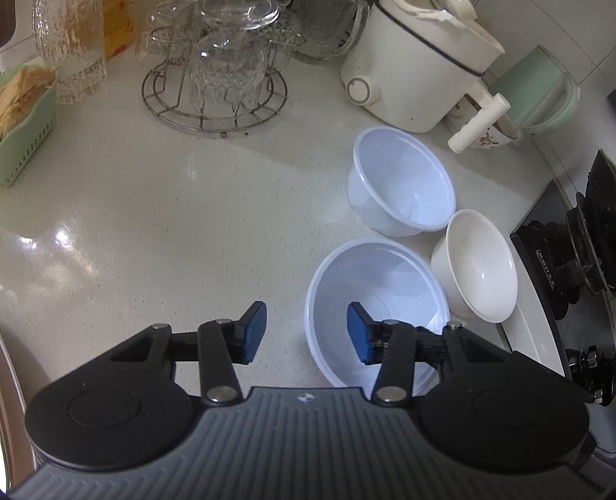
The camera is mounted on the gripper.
### I'd like the distance from the camera to point (277, 232).
Options: 0.448 metres | 0.241 metres | 0.130 metres
0.241 metres

### From the camera, how far is point (522, 109)?
Options: 0.440 metres | 0.225 metres | 0.859 metres | 1.680 metres
0.440 metres

### dist point (250, 278) to point (277, 232)?
Options: 0.047 metres | 0.067 metres
0.047 metres

### For this image, determine the depth of point (476, 137).
Options: 0.524 metres | 0.326 metres
0.326 metres

### How far off is point (250, 278) from whoever took this picture?
Options: 0.218 metres | 0.340 metres
0.218 metres

